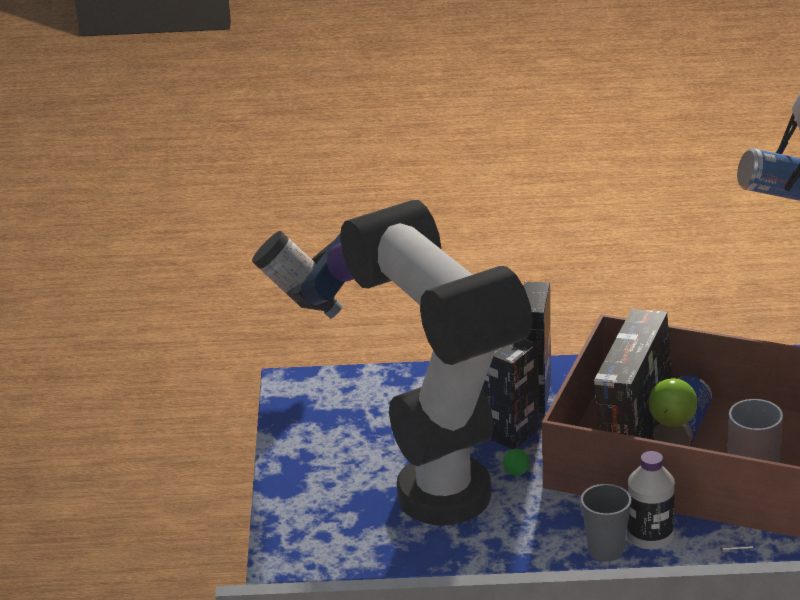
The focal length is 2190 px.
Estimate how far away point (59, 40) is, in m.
6.363
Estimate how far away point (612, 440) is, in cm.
314.1
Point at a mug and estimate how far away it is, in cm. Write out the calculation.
Position in the image: (755, 430)
Endpoints: (728, 428), (781, 431)
Size in the image = sqrt((781 - 728)^2 + (431 - 428)^2) = 53 px
Actual size: about 7.6 cm
Depth = focal length * actual size / size in the image = 2190 * 7.6 / 53 = 314.0 cm
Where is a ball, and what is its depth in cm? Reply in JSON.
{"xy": [516, 462], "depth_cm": 323.8}
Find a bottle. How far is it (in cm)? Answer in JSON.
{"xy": [289, 269], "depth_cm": 344.4}
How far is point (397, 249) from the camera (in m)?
3.121
